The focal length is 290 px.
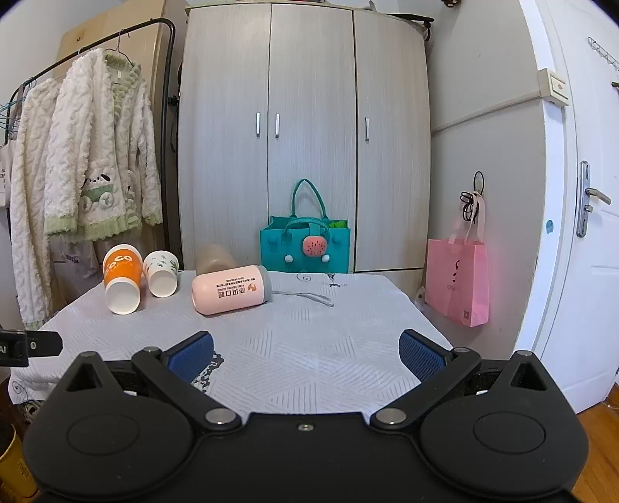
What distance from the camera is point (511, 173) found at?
65.5 cm

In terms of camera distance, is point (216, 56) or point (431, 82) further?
point (431, 82)

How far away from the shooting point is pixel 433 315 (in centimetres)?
107.8

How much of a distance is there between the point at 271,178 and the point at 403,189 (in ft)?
1.79

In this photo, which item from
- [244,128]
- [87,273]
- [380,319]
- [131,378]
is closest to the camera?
[131,378]

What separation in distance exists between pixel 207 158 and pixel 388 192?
2.404 feet

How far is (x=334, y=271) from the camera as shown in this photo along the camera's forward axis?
0.98 metres

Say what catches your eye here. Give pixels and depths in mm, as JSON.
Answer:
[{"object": "grey wardrobe", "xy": [306, 136], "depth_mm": 1018}, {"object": "pink bag", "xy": [459, 281], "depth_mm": 861}]

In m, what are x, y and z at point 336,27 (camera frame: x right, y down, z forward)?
(0.121, -1.004, 0.888)

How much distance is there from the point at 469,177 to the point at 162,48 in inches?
56.17

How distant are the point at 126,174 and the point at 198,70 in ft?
1.65

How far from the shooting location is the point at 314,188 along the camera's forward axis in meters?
1.02

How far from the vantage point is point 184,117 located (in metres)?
0.93

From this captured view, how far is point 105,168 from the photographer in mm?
663

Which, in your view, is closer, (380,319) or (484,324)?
(380,319)

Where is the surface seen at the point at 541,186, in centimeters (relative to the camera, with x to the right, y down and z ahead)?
(60.2, -21.0, 53.9)

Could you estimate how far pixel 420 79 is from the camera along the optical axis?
1001mm

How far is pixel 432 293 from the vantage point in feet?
3.35
